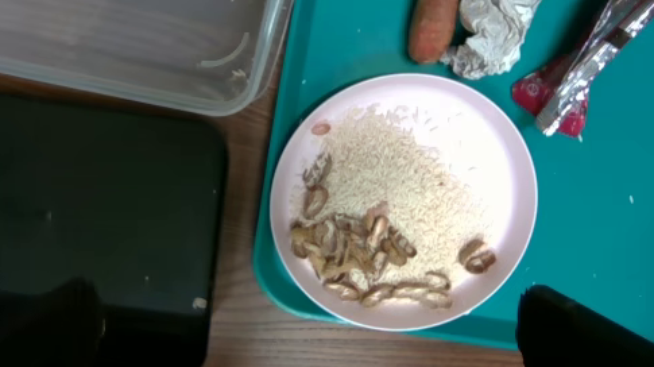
Straight-line distance, gripper fingertips to the carrot?
roughly 22.7 centimetres
Straight-line distance, gripper fingertips to the plate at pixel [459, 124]?
roughly 24.1 centimetres
